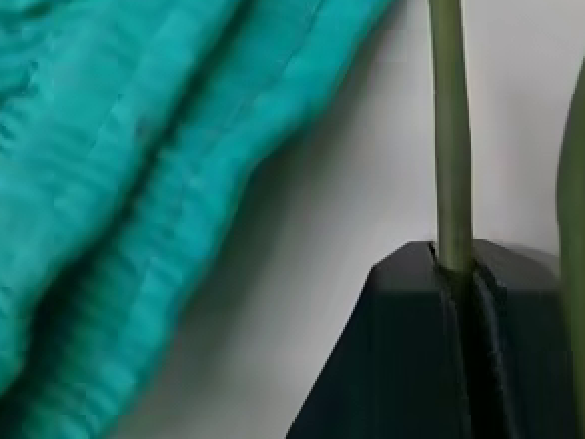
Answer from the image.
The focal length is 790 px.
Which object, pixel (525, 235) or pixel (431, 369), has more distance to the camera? pixel (525, 235)
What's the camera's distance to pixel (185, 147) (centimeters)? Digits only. 9.4
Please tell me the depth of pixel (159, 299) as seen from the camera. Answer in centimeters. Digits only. 9.0
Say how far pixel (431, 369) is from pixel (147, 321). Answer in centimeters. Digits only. 3.6
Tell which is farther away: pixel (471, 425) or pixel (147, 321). pixel (147, 321)
